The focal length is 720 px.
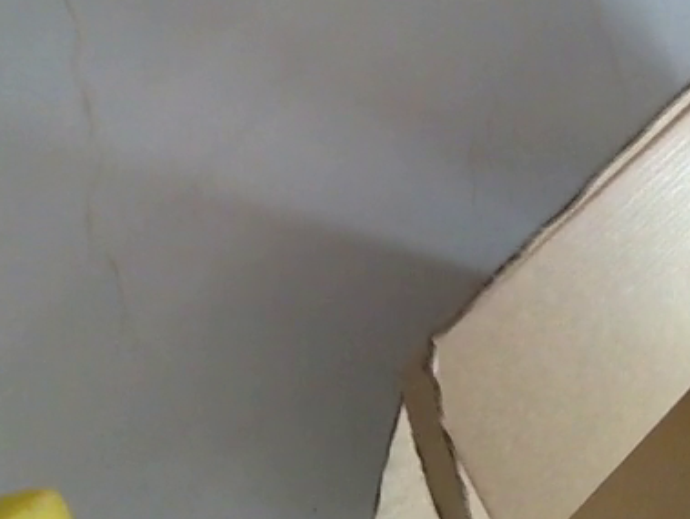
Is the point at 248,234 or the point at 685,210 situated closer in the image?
the point at 685,210

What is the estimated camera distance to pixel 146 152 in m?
0.286

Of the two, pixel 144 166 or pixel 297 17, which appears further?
pixel 297 17

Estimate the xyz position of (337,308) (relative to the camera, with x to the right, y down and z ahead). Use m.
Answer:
(-0.003, 0.021, 0.307)

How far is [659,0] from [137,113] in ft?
0.943

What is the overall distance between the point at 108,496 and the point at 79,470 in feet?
0.047

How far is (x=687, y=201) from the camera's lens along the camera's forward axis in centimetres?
21.2

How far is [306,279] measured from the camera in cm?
30.3

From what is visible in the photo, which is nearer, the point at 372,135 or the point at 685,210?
the point at 685,210

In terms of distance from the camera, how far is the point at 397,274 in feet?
1.042

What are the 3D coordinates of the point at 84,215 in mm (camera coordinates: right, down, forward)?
(-97, -16, 277)

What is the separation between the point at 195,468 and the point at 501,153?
196 millimetres

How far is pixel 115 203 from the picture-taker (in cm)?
28.1

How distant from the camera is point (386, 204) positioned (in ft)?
1.043

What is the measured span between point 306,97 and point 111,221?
0.095 meters

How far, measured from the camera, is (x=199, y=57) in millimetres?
296

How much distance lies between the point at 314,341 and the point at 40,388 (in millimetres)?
103

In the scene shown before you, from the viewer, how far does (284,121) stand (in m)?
0.306

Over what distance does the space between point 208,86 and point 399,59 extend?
8.8 centimetres

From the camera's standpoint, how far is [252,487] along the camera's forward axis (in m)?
0.289

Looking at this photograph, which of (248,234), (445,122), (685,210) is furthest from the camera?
(445,122)

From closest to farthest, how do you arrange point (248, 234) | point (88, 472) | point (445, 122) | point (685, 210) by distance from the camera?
point (685, 210)
point (88, 472)
point (248, 234)
point (445, 122)

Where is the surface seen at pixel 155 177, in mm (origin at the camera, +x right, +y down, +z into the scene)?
(-73, -32, 287)
